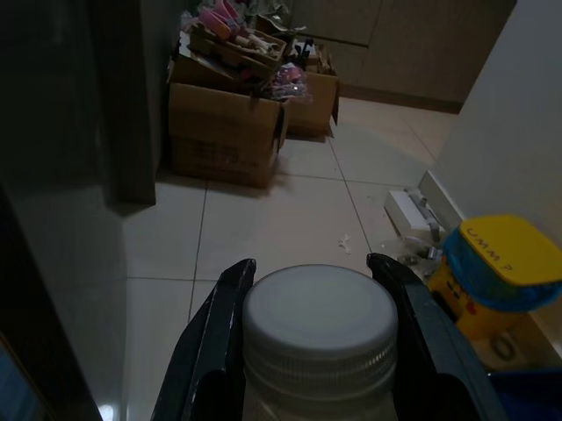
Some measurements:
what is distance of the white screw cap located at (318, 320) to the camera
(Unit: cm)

about 7 centimetres

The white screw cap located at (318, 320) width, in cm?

about 3 centimetres

